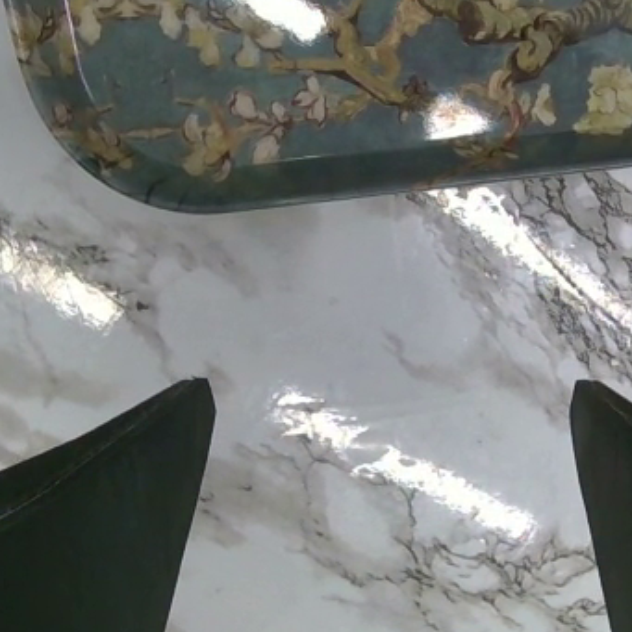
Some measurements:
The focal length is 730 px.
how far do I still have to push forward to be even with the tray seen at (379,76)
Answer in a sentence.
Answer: Counting only the direction the gripper points, the tray seen at (379,76) is ahead of the jaw tips by 4.6 inches.
